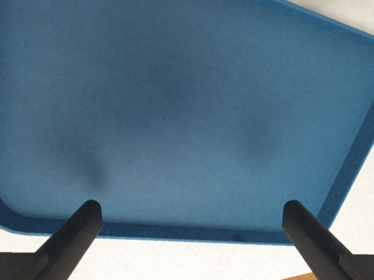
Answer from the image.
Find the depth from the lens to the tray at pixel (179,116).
~0.143 m
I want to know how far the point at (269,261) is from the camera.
~0.212 m
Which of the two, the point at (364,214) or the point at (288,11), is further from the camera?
the point at (364,214)
